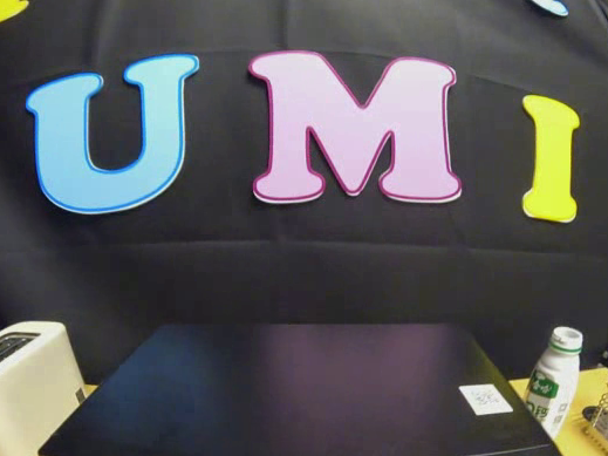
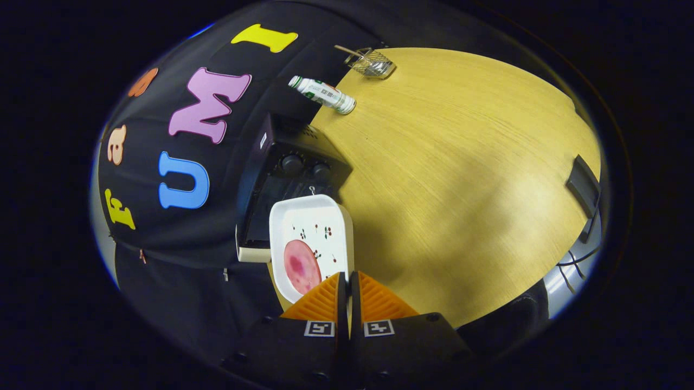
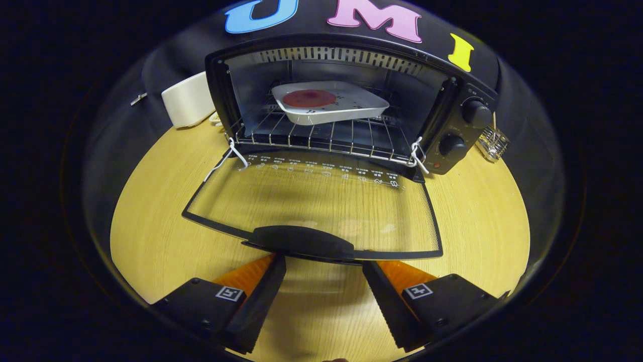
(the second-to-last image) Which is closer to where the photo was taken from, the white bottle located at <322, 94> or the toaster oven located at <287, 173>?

The toaster oven.

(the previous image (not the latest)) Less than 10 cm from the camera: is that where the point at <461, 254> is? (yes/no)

No.

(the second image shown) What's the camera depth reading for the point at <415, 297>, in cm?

21 cm.

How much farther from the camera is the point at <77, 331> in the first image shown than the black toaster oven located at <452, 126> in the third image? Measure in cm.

50 cm.

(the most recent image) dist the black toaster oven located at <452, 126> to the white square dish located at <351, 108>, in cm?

13 cm.

